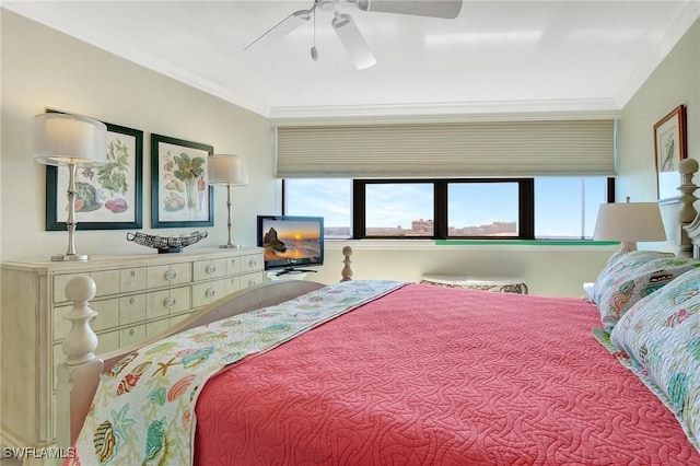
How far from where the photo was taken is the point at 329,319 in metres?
1.48

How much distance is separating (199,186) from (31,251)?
1.30 m

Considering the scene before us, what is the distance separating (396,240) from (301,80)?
180cm

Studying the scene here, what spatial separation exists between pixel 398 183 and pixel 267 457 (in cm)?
360

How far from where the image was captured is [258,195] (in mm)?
3943

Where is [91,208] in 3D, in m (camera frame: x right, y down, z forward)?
(-1.60, -0.15, 2.44)

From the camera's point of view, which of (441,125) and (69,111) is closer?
(69,111)

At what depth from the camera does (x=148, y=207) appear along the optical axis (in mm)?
2844

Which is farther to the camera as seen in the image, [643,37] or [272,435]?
[643,37]

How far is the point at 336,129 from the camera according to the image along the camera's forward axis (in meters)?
4.03

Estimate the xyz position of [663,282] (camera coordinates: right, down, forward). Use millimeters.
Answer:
(1091, 173, 1377)

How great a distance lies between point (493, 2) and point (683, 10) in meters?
1.04

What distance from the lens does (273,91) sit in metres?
3.52

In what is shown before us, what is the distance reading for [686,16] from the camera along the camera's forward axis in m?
2.16

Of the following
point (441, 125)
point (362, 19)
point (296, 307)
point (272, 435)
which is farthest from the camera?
point (441, 125)

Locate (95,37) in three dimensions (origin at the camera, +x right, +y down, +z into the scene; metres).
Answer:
(-1.56, -1.20, 2.43)

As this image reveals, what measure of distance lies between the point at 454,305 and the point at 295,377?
106 centimetres

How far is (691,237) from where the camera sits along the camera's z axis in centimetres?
191

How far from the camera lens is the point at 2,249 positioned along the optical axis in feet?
6.70

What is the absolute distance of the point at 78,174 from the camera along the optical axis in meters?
2.35

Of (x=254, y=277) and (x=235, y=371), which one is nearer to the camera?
(x=235, y=371)

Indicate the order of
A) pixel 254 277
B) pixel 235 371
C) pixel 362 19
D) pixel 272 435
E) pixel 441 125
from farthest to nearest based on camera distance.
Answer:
1. pixel 441 125
2. pixel 254 277
3. pixel 362 19
4. pixel 235 371
5. pixel 272 435

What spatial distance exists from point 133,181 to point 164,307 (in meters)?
0.94
